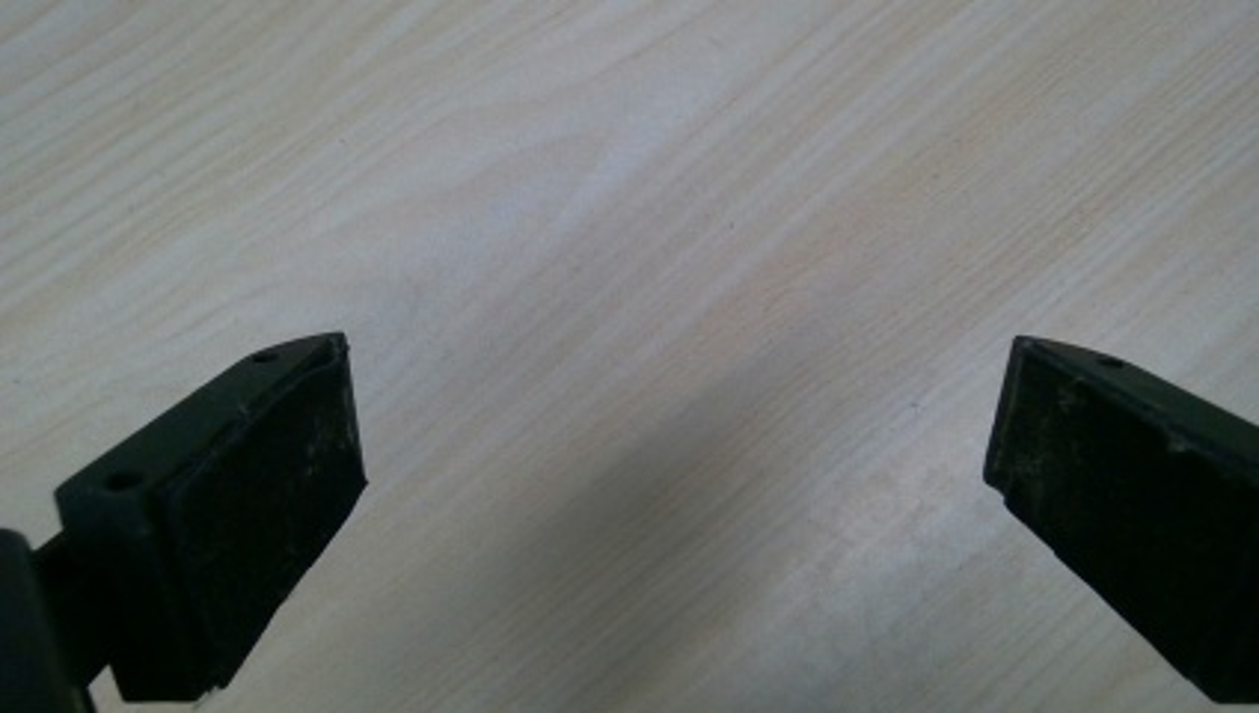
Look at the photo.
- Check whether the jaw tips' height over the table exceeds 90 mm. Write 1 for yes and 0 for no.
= 0
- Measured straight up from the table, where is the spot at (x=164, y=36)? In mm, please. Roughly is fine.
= 0
